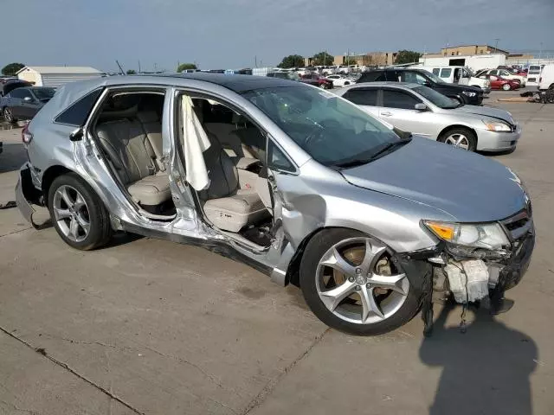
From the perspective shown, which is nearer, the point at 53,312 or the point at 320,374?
the point at 320,374

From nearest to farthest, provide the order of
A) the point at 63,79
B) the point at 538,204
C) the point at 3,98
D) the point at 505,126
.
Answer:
the point at 538,204
the point at 505,126
the point at 3,98
the point at 63,79

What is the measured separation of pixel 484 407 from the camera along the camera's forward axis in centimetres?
237

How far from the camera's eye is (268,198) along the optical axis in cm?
368

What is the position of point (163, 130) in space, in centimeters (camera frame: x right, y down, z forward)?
(-91, -61, 362)

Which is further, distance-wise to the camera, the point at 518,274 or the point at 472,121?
the point at 472,121

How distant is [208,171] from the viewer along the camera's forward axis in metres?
3.92

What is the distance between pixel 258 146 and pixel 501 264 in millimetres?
2473

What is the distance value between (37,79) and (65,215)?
116 feet

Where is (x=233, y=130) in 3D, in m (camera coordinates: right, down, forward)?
(-0.44, -0.78, 4.57)

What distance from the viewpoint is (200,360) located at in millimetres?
2809

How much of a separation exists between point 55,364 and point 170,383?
775 millimetres

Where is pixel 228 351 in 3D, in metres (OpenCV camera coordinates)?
(-0.31, 0.92, 2.89)

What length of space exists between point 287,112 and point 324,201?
0.95 meters

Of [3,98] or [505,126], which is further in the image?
[3,98]

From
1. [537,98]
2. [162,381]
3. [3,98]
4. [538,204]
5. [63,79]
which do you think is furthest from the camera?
[63,79]

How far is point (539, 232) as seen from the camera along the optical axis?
4.73 meters

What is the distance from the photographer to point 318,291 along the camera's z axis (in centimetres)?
299

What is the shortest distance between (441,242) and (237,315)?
1.54m

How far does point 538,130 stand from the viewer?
41.6 ft

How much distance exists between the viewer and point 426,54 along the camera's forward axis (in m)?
79.4

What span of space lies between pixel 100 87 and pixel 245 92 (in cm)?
152

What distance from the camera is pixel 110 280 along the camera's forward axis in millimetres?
3873
